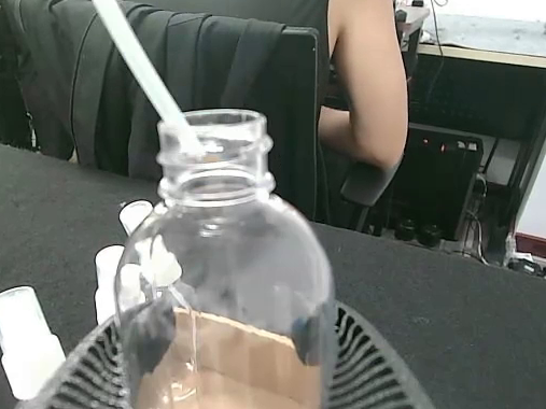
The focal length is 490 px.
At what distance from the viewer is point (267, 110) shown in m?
0.51

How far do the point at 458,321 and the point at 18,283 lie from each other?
1.127 feet

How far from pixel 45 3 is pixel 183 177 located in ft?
1.80

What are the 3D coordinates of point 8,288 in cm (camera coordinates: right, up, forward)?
(-20.9, -6.7, 38.0)

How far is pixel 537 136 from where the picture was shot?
58.89 inches

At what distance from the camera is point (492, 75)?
145.8 centimetres

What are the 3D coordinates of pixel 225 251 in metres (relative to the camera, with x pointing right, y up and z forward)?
(-0.009, -0.009, 0.095)

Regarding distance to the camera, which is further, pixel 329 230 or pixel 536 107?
pixel 536 107

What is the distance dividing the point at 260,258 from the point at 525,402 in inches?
11.68

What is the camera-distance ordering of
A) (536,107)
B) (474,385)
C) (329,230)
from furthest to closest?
(536,107) > (329,230) > (474,385)

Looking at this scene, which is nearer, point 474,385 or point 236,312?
point 236,312

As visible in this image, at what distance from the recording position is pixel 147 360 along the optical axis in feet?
0.32

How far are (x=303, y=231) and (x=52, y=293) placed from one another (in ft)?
1.09

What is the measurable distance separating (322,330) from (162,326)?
0.03 meters

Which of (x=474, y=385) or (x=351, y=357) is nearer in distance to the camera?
(x=351, y=357)

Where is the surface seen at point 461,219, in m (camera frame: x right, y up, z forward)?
(0.618, -0.048, 1.629)

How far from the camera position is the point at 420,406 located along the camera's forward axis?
84mm

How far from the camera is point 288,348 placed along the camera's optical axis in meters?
0.10

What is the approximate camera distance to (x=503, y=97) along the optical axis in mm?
1478

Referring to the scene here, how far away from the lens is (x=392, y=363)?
95 millimetres

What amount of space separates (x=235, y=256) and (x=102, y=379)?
0.04 meters

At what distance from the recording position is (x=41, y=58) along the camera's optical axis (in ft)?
1.81

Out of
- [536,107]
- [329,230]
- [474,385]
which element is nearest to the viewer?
[474,385]
